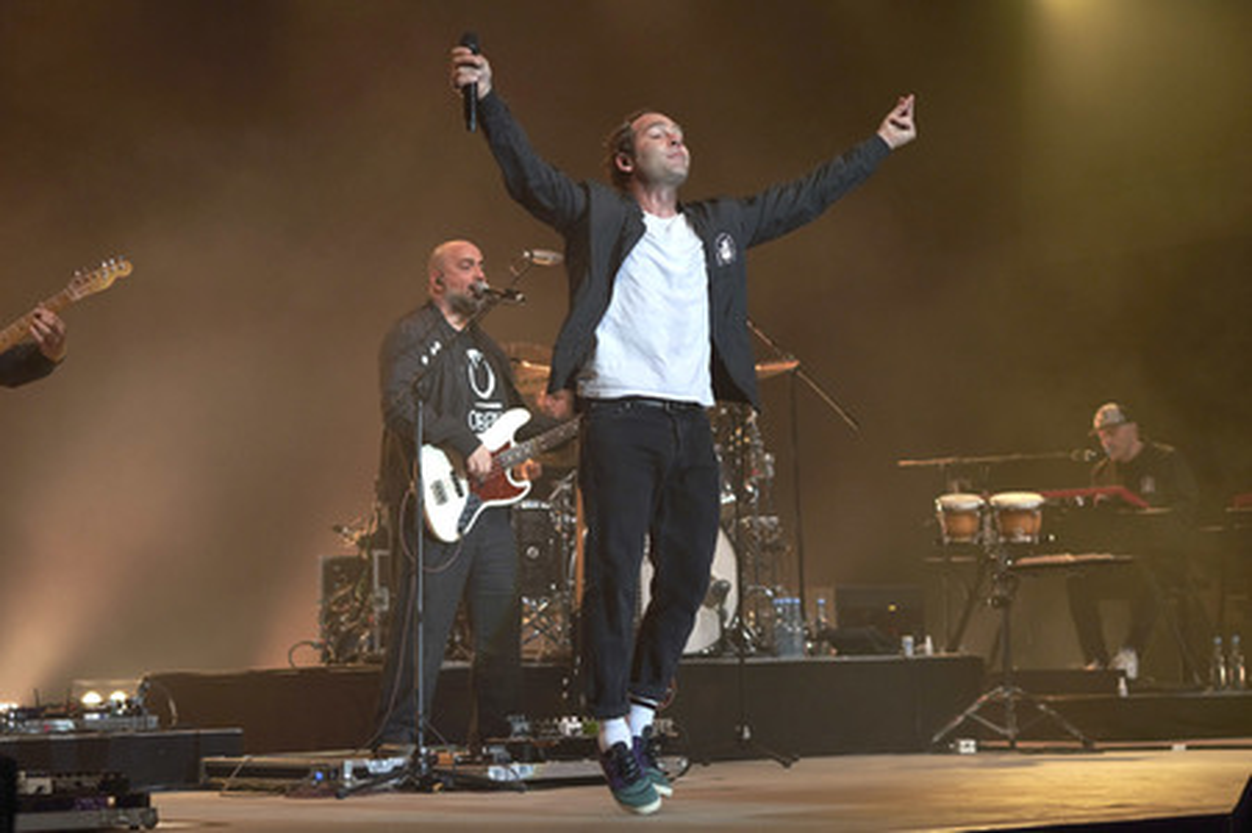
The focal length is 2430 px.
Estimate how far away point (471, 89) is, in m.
6.325
